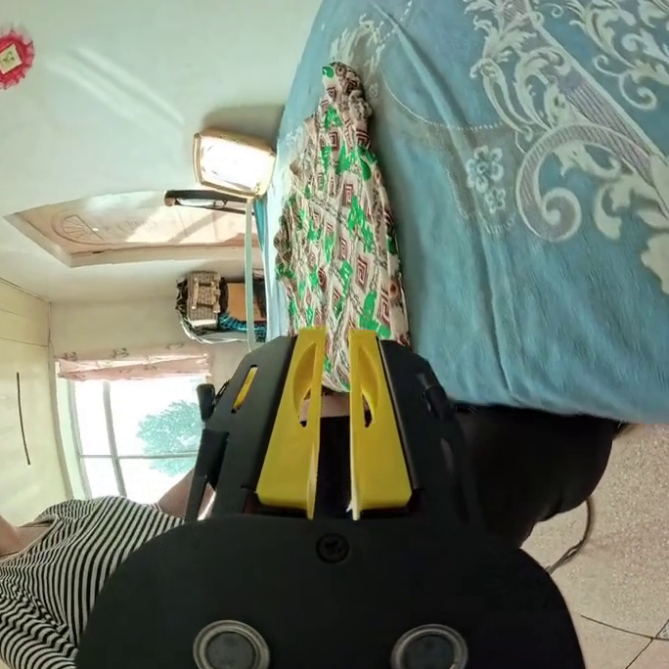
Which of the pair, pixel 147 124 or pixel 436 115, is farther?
pixel 147 124

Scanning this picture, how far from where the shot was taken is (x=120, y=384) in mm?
2938

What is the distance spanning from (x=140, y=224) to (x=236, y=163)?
1.143 meters

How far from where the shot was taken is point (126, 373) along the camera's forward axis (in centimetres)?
274.1

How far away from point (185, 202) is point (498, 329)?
169.8 cm

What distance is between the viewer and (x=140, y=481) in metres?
2.914

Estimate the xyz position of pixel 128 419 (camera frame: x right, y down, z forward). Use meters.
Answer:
(-2.753, 1.126, 2.946)

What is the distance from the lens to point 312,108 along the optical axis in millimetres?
537

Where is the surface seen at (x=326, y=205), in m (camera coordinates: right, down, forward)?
(-0.015, -0.247, 0.494)

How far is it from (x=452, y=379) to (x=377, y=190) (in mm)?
212

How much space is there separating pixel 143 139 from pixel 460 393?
142.0 centimetres

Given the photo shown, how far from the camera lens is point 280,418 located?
7.7cm

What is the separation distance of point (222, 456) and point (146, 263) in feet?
8.779

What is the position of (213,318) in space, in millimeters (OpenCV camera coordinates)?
(-1136, -154, 2430)

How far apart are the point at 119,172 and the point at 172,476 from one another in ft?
11.904

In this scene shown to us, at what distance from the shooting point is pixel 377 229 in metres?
0.288

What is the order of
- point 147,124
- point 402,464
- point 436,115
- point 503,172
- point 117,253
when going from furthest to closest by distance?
point 117,253 → point 147,124 → point 436,115 → point 503,172 → point 402,464

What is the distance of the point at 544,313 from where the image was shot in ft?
0.425

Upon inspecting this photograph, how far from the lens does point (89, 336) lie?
2647mm

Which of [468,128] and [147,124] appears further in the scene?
[147,124]

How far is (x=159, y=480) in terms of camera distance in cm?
300.8

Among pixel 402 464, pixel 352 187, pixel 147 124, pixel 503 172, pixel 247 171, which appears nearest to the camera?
pixel 402 464

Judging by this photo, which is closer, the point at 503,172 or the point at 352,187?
the point at 503,172
